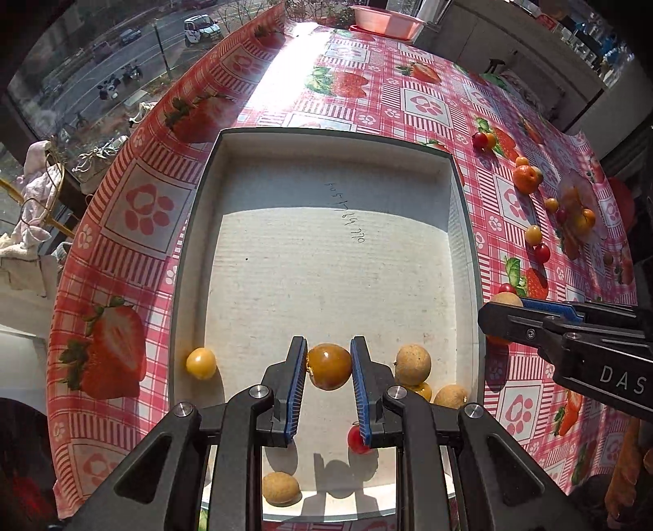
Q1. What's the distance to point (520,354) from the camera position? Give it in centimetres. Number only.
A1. 19

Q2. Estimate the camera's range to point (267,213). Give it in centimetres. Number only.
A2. 19

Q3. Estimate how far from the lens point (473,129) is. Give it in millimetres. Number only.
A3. 268

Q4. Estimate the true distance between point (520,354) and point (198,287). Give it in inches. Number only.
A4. 11

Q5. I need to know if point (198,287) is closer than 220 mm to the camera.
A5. yes

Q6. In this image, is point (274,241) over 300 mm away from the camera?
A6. no

